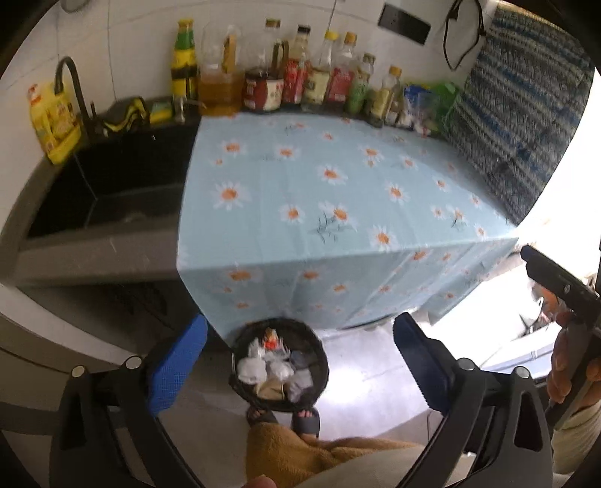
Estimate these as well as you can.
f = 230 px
Tell me the distance from the viewpoint to the spot at pixel (x=304, y=53).
=> It's roughly 0.421 m from the lens.
What's the distance from my viewpoint to the spot at pixel (x=196, y=143)?
=> Somewhere near 0.399 m.
distance camera the spot at pixel (x=450, y=122)
=> Close to 0.687 m.
Is the spot at pixel (x=148, y=121) nearer to the camera than the spot at pixel (x=384, y=411), or the other way round?
=> The spot at pixel (x=148, y=121) is the nearer one.
